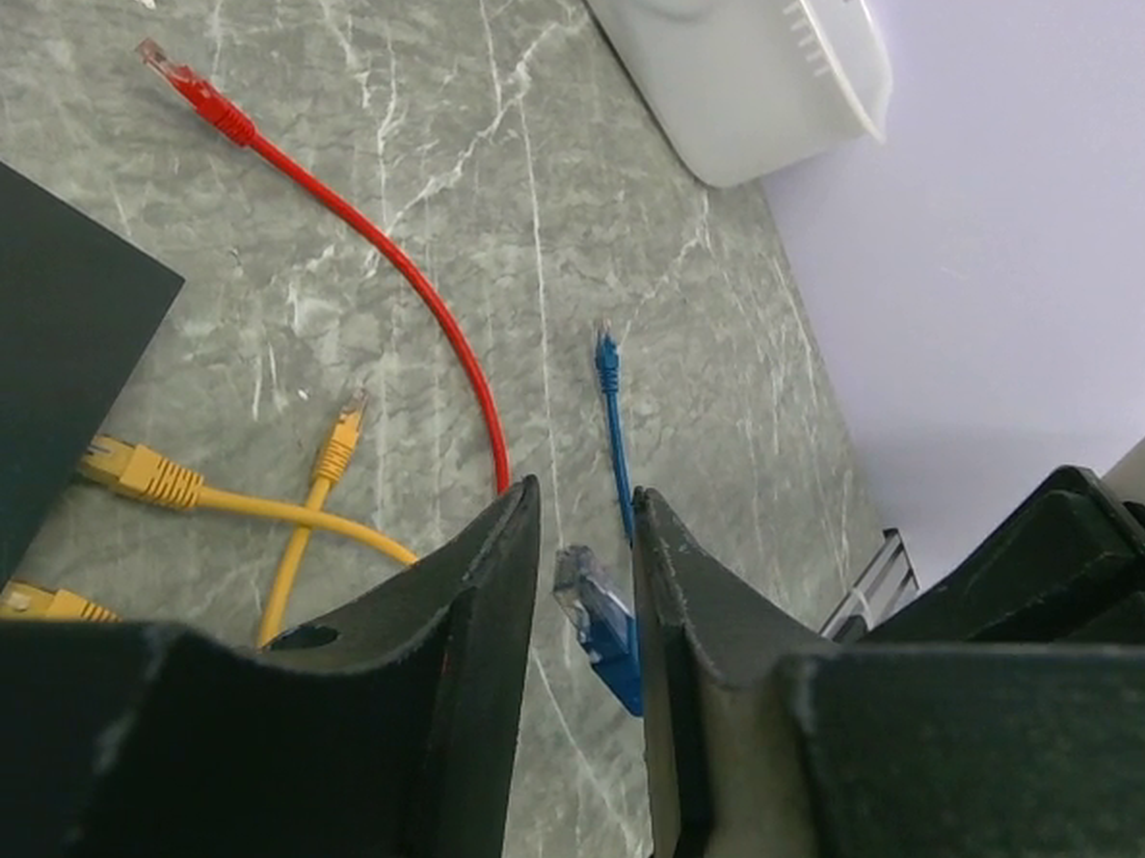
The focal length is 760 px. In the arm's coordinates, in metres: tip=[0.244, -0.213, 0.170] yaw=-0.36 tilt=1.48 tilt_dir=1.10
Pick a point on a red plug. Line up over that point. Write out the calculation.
Red plug: pixel (195, 87)
Spot straight below the gripper: (203, 625)
Error right in the image ≈ -0.068 m
Error up in the image ≈ 0.164 m
Image right, in the arm's axes = (cos(yaw), sin(yaw)) = (cos(-0.36), sin(-0.36)) = (0.936, -0.352)
Image up, in the arm's axes = (-sin(yaw), cos(yaw)) = (0.352, 0.936)
Move = error right × image right + error up × image up = -0.068 × (0.936, -0.352) + 0.164 × (0.352, 0.936) = (-0.006, 0.177) m
Target = tip + move = (0.244, -0.213) + (-0.006, 0.177) = (0.238, -0.036) m
Length of the move = √((-0.006)² + 0.177²) = 0.177 m
Lined up before moving (within 0.02 m)? 0.177 ≥ 0.02, so no
